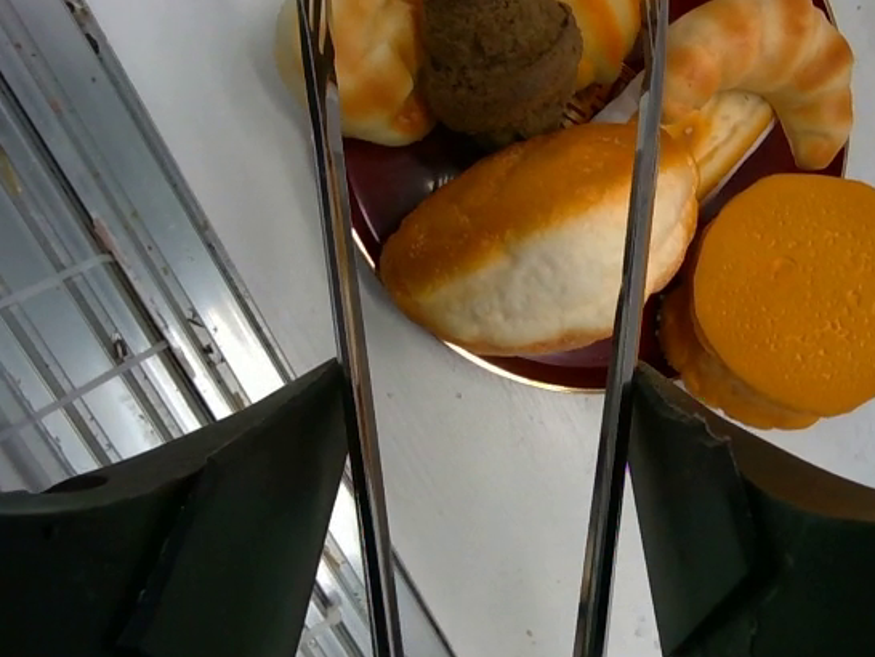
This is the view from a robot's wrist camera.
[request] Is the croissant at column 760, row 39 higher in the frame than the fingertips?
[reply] Yes.
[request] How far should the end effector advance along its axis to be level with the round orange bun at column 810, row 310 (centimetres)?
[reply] 9.6 centimetres.
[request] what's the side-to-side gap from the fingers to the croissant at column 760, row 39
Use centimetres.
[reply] 11.7 centimetres right.
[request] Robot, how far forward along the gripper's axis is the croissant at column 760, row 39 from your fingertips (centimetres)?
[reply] 19.0 centimetres.
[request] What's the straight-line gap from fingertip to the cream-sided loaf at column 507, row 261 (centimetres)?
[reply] 10.8 centimetres.
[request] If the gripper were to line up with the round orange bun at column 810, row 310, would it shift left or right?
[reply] Right.
